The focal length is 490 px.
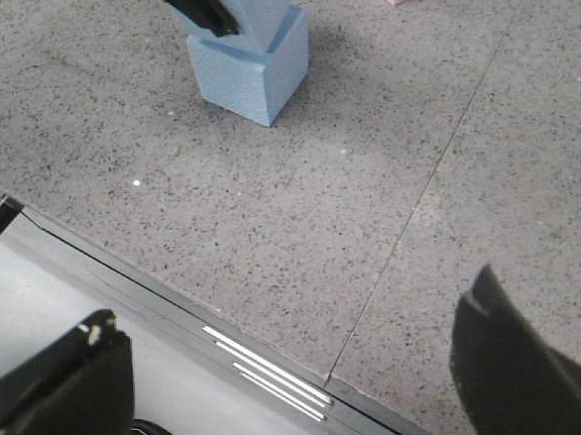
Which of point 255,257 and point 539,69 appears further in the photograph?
point 539,69

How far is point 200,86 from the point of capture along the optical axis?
0.36 m

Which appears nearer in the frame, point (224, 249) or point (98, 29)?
point (224, 249)

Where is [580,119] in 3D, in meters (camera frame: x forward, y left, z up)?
(0.352, -0.204, 0.069)

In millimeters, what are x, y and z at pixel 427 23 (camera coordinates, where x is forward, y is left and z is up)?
(397, -111, 157)

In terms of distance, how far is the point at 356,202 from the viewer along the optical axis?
1.075 ft

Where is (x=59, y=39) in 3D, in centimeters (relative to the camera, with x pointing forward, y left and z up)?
(40.1, 19.1, 14.8)

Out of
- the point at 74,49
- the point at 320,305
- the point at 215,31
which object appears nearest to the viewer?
the point at 215,31

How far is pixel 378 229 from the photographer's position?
0.32m

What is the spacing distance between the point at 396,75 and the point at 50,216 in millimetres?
270

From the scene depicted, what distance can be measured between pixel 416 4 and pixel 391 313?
26.3cm

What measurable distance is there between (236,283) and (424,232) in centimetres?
12.5

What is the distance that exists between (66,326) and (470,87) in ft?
3.03

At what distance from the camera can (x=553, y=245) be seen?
31.1 centimetres

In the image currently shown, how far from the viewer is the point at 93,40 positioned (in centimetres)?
39.9

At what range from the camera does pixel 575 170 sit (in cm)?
33.4

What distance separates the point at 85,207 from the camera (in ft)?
1.09

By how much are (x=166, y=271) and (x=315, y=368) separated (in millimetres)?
110

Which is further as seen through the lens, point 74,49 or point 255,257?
point 74,49

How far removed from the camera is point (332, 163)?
0.34 meters

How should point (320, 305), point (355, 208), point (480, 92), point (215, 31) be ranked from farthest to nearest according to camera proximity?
point (480, 92) > point (355, 208) > point (320, 305) > point (215, 31)

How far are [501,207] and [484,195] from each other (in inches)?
0.50

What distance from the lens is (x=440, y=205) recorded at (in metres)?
0.33
